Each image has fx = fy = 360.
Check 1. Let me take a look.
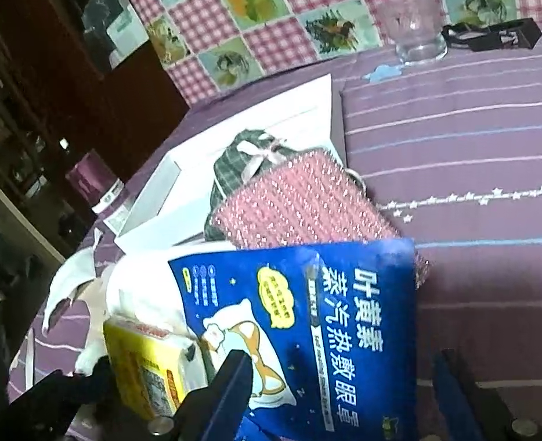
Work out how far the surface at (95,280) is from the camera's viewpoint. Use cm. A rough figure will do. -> 44 cm
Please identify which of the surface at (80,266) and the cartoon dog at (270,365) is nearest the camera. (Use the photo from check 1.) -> the cartoon dog at (270,365)
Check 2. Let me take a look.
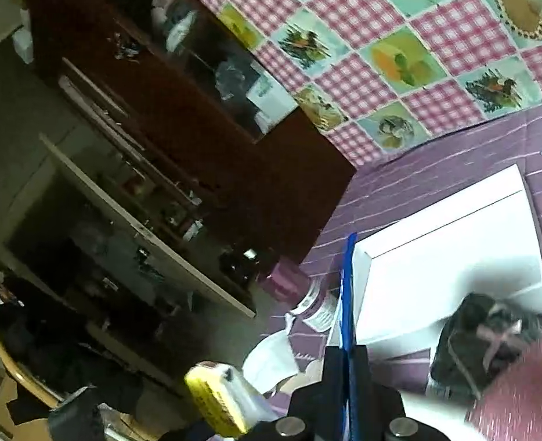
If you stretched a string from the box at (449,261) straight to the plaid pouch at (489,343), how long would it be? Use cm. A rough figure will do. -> 21 cm
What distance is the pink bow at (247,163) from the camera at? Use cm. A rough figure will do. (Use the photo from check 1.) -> 22 cm
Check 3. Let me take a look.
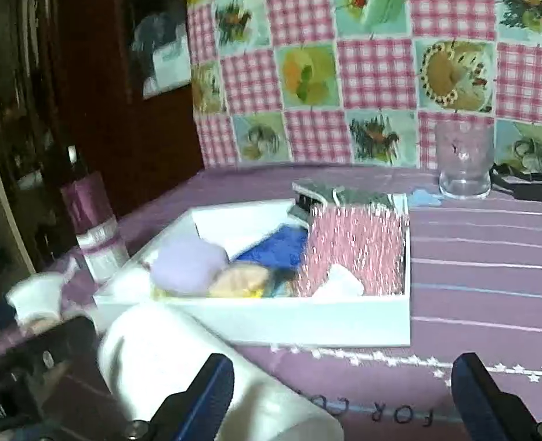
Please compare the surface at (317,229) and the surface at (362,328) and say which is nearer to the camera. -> the surface at (362,328)
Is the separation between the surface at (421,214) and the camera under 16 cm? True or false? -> false
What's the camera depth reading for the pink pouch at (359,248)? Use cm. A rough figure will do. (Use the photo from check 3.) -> 25 cm
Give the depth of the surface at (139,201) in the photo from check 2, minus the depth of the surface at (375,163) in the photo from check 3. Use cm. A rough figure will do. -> 192 cm
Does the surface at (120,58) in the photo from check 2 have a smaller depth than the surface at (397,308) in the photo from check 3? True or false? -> false
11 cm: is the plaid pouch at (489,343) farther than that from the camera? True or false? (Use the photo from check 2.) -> true
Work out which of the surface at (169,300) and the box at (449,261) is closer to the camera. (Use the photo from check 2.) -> the box at (449,261)
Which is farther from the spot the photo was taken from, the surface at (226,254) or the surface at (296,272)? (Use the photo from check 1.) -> the surface at (226,254)
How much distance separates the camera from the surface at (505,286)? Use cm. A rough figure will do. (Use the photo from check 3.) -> 24 cm
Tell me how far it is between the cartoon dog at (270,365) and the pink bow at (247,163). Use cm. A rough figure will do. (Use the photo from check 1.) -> 12 cm
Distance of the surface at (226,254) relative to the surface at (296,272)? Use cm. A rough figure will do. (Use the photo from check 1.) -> 4 cm
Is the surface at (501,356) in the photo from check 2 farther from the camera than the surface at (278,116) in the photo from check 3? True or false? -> false
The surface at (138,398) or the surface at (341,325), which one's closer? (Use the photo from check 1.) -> the surface at (341,325)
